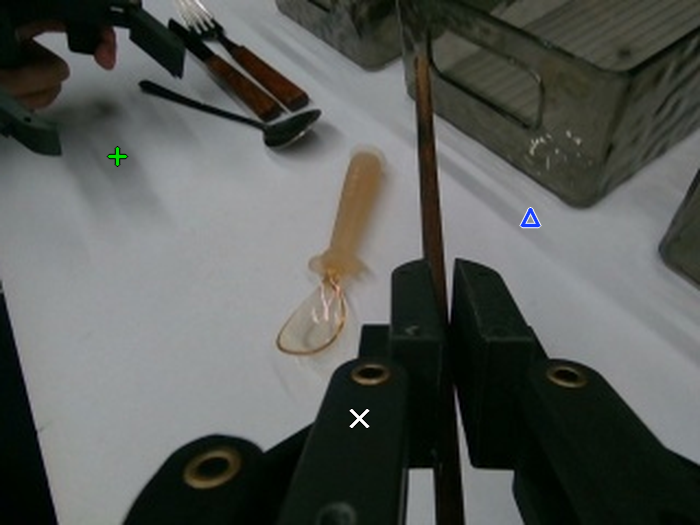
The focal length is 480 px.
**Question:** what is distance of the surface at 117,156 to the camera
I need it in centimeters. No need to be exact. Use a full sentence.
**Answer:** The surface at 117,156 sits 34 cm from the camera.

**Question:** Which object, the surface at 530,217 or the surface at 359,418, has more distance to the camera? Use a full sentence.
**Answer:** When the surface at 530,217 and the surface at 359,418 are compared by camera distance, the farther is the surface at 530,217.

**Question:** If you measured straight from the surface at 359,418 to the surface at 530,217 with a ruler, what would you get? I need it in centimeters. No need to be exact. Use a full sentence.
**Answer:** A straight line from the surface at 359,418 to the surface at 530,217 would be 20 cm long.

